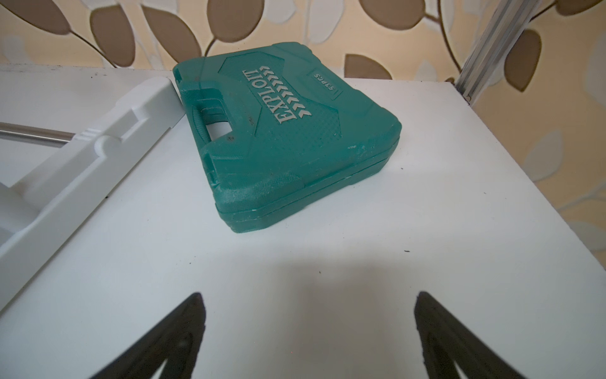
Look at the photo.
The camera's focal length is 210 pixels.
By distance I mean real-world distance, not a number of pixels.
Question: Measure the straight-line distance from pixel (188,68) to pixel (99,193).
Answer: 16.3 cm

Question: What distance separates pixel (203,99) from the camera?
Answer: 24.4 cm

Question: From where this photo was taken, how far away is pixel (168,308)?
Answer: 15.5 cm

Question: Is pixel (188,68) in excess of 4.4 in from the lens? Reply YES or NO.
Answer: YES

